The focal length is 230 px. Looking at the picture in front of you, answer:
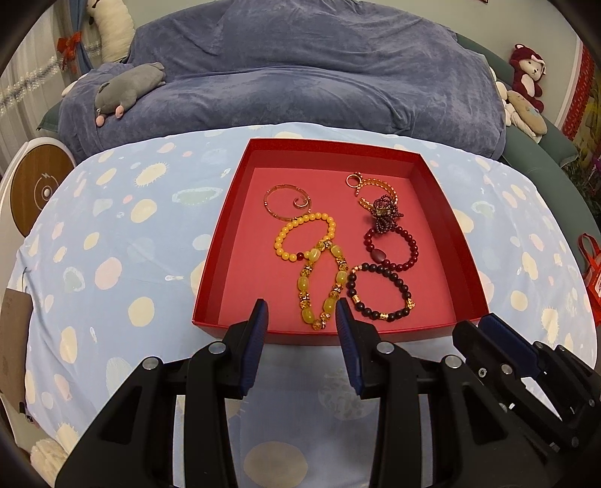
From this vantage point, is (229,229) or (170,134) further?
(170,134)

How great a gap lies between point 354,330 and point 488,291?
240mm

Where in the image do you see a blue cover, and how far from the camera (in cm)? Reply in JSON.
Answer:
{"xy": [301, 75], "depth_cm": 77.6}

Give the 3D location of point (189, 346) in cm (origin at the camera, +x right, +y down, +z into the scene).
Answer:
(-9.9, 9.1, 17.5)

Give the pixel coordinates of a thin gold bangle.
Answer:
(274, 212)

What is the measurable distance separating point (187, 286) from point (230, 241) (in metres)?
0.064

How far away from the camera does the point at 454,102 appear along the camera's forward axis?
2.468 feet

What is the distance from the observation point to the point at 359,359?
0.076 meters

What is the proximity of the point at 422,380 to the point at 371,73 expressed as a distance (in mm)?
1255

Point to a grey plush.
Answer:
(127, 89)

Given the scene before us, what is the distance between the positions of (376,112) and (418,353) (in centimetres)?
83.5

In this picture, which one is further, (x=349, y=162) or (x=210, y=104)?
(x=210, y=104)

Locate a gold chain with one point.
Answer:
(378, 183)

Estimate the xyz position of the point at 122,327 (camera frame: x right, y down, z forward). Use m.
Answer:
(-0.185, 0.087, 0.174)

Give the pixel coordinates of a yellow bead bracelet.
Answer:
(287,229)

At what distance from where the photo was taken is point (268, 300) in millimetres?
205

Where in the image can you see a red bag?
(591,271)

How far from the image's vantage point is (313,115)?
0.738 m

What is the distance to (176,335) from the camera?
0.179 metres

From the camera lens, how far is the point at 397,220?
268mm

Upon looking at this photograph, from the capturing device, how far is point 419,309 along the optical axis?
20.1cm

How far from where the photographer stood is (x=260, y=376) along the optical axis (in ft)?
0.543

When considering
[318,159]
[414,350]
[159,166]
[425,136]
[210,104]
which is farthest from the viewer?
[425,136]
